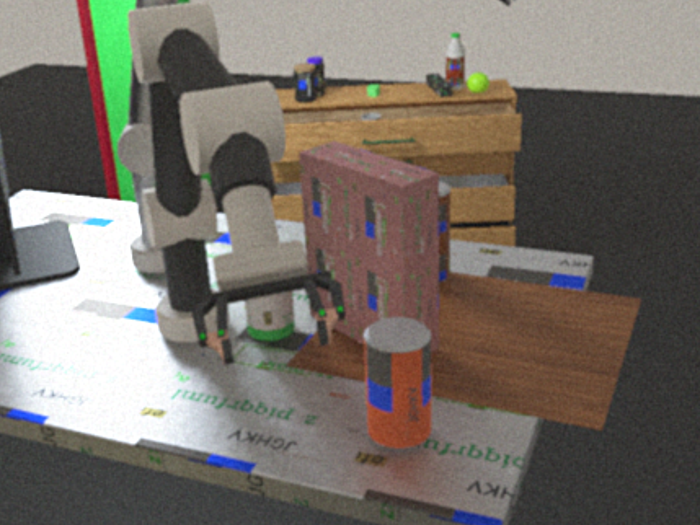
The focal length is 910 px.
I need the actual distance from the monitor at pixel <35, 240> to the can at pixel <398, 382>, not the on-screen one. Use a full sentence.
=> The monitor at pixel <35, 240> and the can at pixel <398, 382> sit about 78.3 centimetres from each other.
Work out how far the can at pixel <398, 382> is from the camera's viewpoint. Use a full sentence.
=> Seen from the camera, the can at pixel <398, 382> lies at a depth of 89.1 centimetres.
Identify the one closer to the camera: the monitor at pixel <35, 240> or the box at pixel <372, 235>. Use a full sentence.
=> For the monitor at pixel <35, 240> versus the box at pixel <372, 235>, closer to the camera is the box.
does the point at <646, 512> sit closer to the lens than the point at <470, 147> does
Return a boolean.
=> True
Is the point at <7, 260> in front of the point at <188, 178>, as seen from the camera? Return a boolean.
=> False
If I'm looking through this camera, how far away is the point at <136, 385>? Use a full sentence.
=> The point at <136, 385> appears at a camera distance of 105.7 centimetres.
